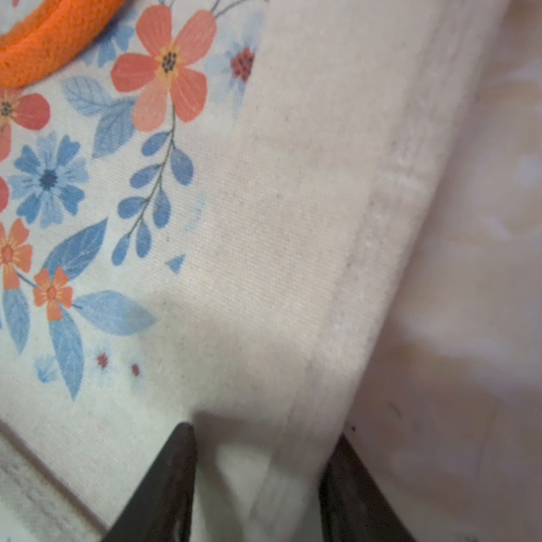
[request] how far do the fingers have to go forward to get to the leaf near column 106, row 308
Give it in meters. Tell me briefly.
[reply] Around 0.029 m forward.
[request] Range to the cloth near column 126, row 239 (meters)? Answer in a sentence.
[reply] The depth is 0.110 m.
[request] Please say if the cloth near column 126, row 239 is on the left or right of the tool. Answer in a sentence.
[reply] For the cloth near column 126, row 239, it's left.
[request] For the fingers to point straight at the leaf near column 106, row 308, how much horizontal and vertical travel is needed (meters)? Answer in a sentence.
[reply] Translate 0.051 m to the left and 0.022 m up.
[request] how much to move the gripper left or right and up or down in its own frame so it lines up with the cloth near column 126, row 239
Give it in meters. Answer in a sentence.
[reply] The alignment correction needed for the cloth near column 126, row 239 in the gripper's own frame is 0.043 m to the left and 0.042 m up.
